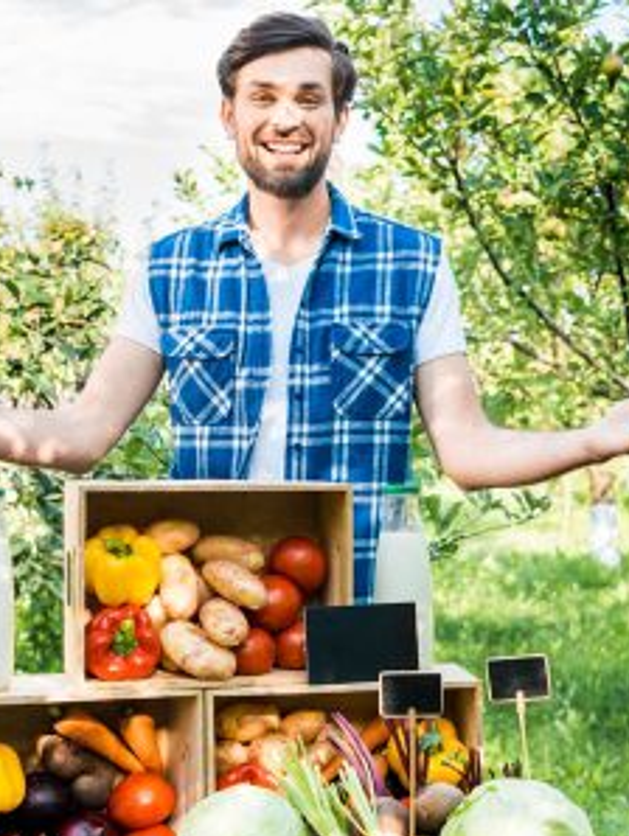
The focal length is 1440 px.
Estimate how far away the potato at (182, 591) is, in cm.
220.3
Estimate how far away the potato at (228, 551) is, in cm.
226.2
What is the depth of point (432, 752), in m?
2.13
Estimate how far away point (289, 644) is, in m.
2.26
